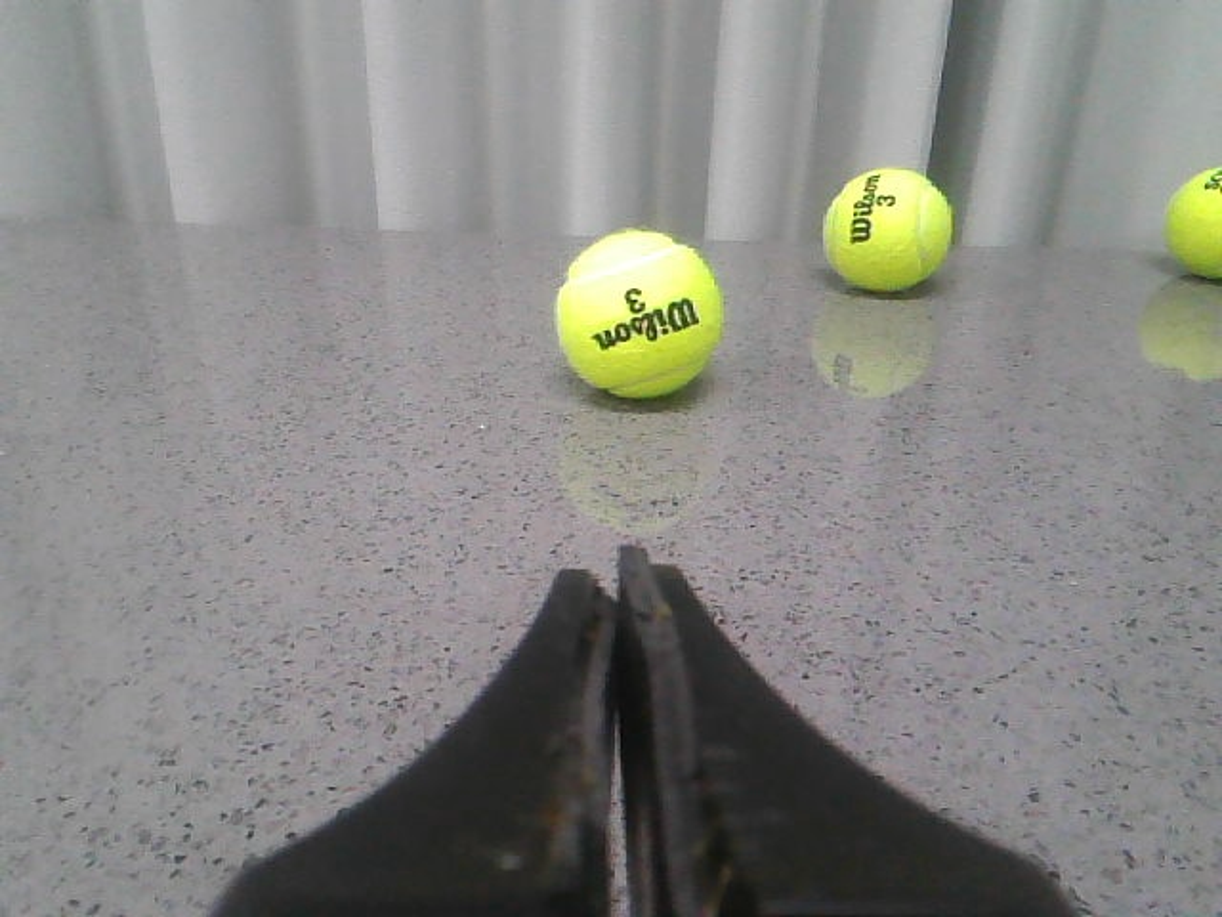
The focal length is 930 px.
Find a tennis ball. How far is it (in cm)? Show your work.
Position in the image: (638, 300)
Opposite edges: (607, 389), (672, 238)
Size in pixels = sqrt((672 - 607)^2 + (389 - 238)^2) = 164 px
True size: about 6.5 cm
Distance from the camera = focal length * true size / size in pixels = 930 * 6.5 / 164 = 36.9 cm
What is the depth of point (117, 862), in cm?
18.4
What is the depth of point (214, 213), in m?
0.676
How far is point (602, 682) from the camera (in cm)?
9.6
